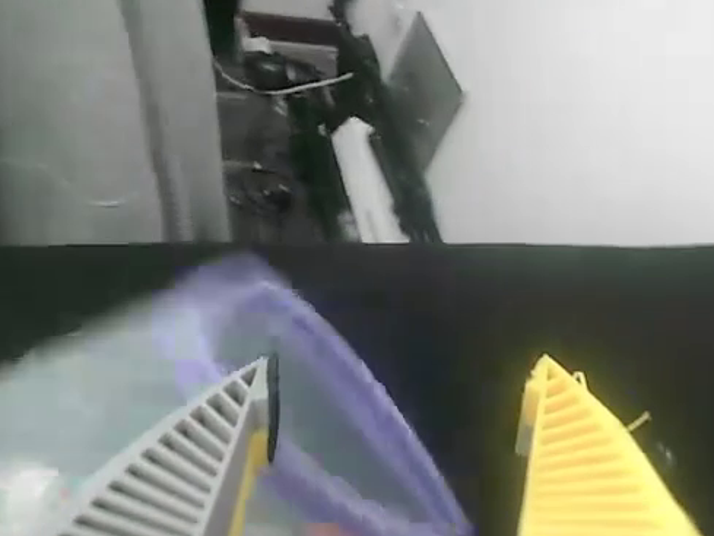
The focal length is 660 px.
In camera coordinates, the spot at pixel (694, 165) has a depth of 58 cm.
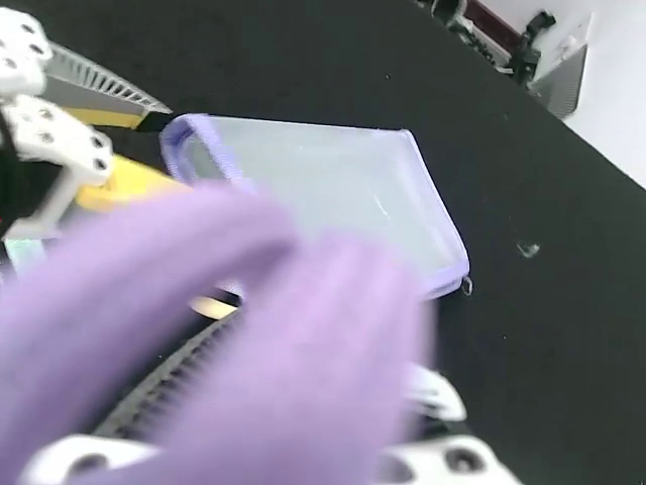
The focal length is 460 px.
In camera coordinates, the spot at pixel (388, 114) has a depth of 38 cm.
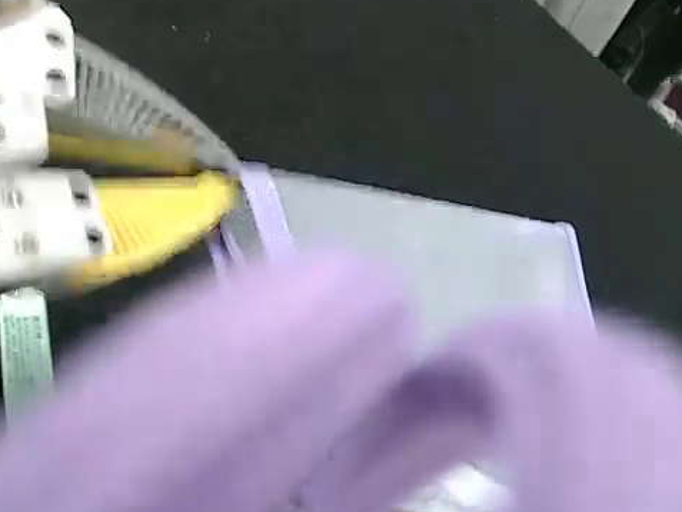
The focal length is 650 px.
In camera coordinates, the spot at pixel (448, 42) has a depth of 38 cm.
